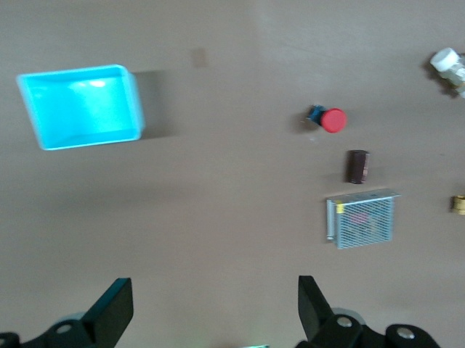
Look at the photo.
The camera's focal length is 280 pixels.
From the fingertips, the distance to the red button comes to 34.7 cm.
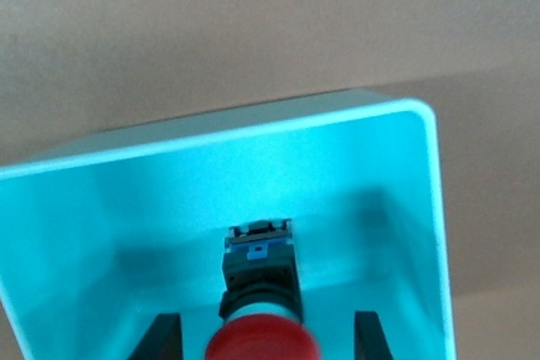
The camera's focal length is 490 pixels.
From the fingertips, the distance to the red button comes to 1.3 cm.
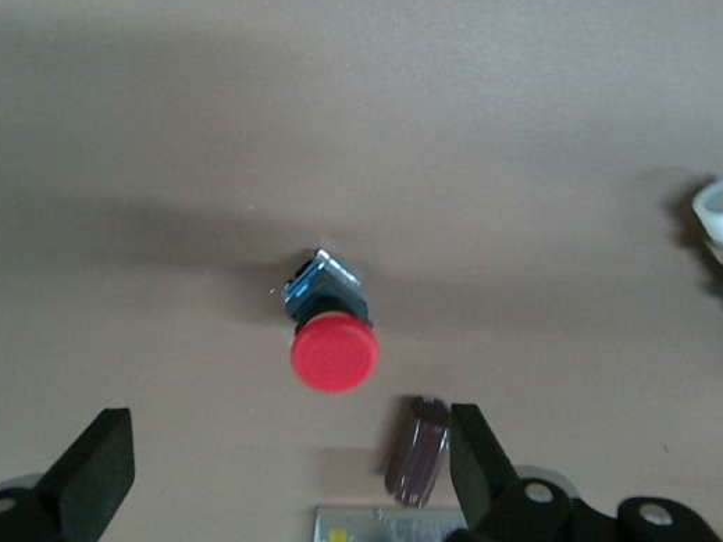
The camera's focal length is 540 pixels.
From the fingertips, the distance to the red button comes to 6.5 cm.
